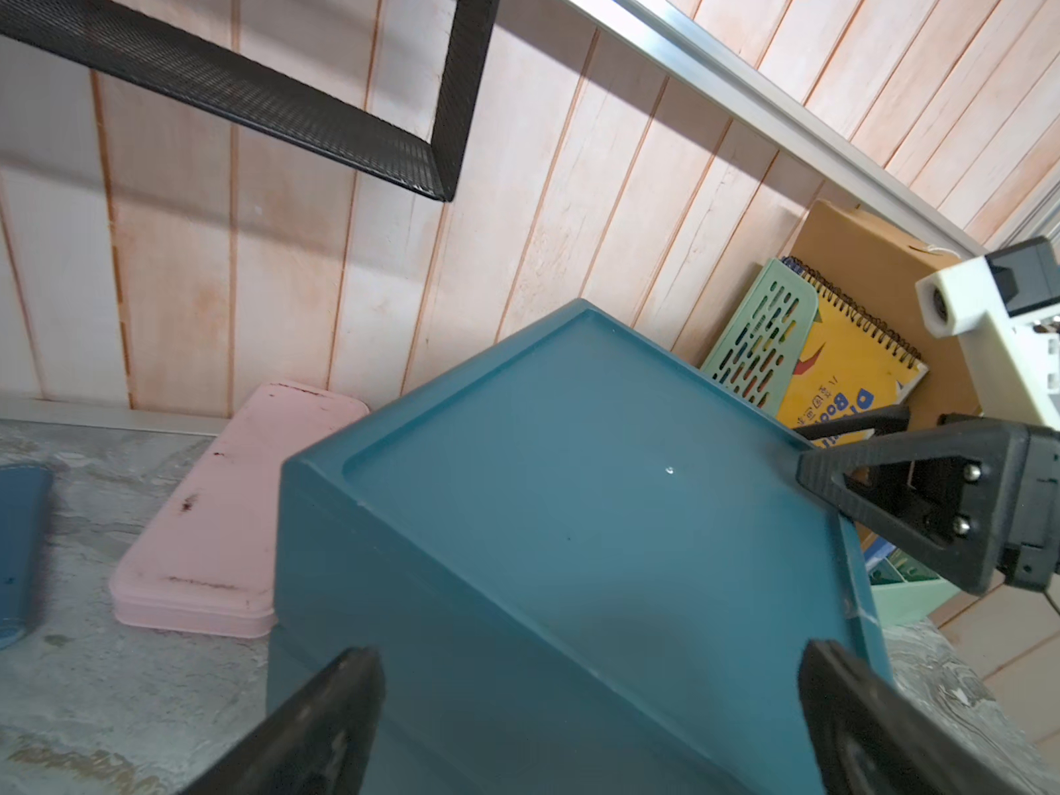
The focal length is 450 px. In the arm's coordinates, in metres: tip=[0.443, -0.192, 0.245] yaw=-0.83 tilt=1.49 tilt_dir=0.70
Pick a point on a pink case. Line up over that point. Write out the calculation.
Pink case: pixel (193, 581)
Going straight down, the gripper lands at: (583, 668)
Offset right in the picture ≈ -0.161 m
Offset up in the picture ≈ 0.112 m
Picture right, in the arm's axes = (cos(yaw), sin(yaw)) = (cos(-0.83), sin(-0.83)) = (0.675, -0.738)
Picture up, in the arm's axes = (-sin(yaw), cos(yaw)) = (0.738, 0.675)
Move = offset right · picture right + offset up · picture up = -0.161 · (0.675, -0.738) + 0.112 · (0.738, 0.675) = (-0.026, 0.194) m
Target = tip + move = (0.443, -0.192) + (-0.026, 0.194) = (0.417, 0.002) m
Distance to move = √((-0.026)² + 0.194²) = 0.196 m
Lined up to begin with (within 0.02 m)? 0.196 ≥ 0.02, so no
